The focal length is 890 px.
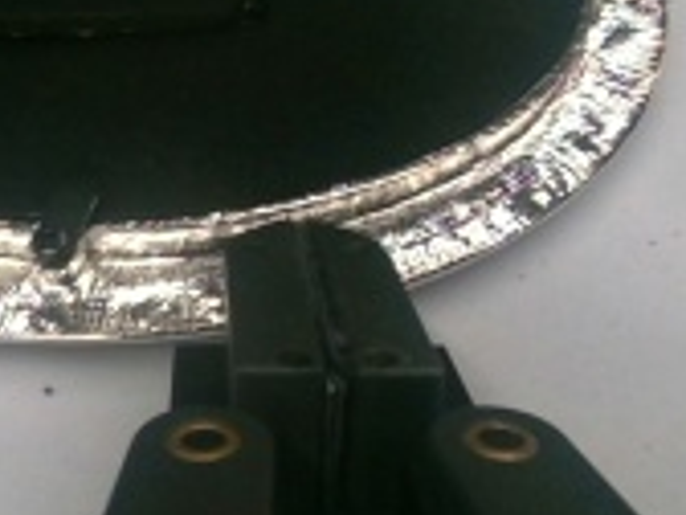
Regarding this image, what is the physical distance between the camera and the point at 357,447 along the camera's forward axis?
7.2cm

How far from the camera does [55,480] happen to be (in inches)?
4.04

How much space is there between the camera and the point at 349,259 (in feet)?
0.293

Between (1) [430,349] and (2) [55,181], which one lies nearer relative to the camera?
(1) [430,349]

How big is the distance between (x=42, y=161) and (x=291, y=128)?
0.098 ft

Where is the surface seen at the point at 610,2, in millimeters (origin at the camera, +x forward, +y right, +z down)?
(130, 37, -36)

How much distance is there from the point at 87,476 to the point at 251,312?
0.130ft

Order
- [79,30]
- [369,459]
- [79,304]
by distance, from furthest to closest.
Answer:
[79,30]
[79,304]
[369,459]

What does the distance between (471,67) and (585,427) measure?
47 mm

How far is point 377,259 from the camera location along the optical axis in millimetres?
89

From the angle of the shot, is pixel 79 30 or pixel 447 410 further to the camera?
pixel 79 30

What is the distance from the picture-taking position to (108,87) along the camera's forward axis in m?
0.110

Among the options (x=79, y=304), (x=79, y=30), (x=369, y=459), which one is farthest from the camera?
(x=79, y=30)

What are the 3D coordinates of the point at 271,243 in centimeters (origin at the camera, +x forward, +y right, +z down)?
(9.3, -0.8, -0.2)

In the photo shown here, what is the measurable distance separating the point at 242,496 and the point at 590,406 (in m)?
0.067

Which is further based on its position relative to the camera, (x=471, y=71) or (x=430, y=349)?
(x=471, y=71)

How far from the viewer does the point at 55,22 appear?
0.371ft

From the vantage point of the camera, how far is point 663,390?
0.118m

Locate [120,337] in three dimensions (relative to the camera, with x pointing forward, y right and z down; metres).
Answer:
(0.092, -0.024, 0.008)

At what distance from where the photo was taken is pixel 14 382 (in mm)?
103

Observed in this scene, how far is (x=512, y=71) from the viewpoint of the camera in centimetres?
11.8
